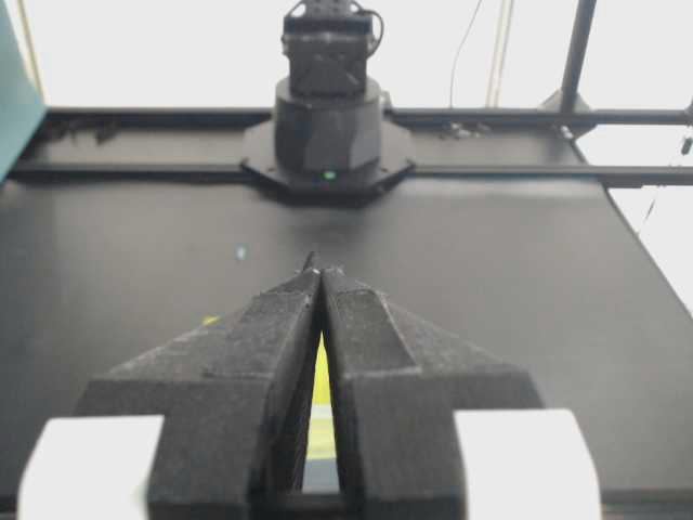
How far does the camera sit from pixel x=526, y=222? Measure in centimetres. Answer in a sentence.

I'd say 72.4 centimeters.

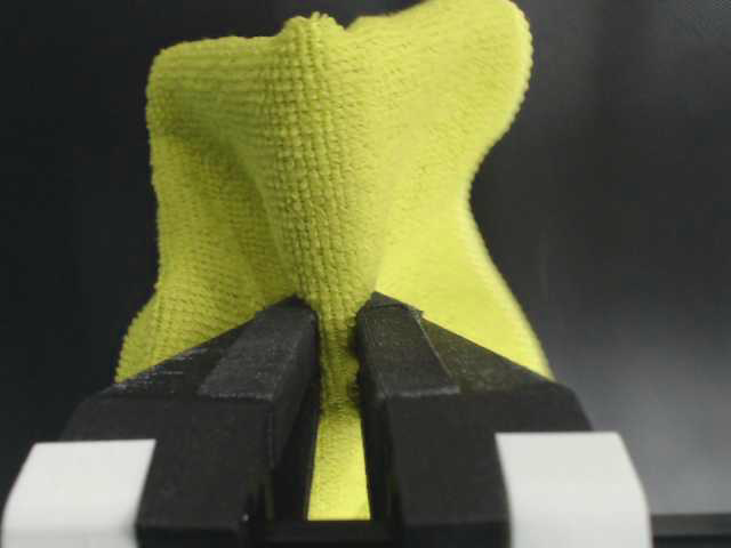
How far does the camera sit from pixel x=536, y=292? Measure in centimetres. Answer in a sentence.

I'd say 28.9 centimeters.

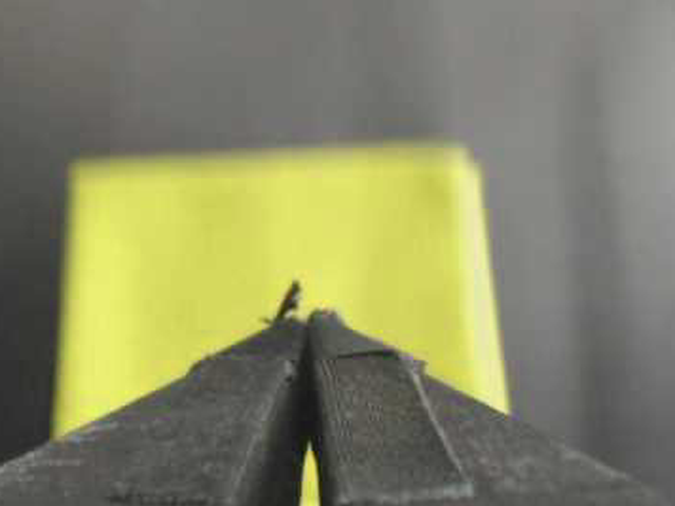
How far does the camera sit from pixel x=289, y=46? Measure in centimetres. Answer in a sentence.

I'd say 52.1 centimeters.

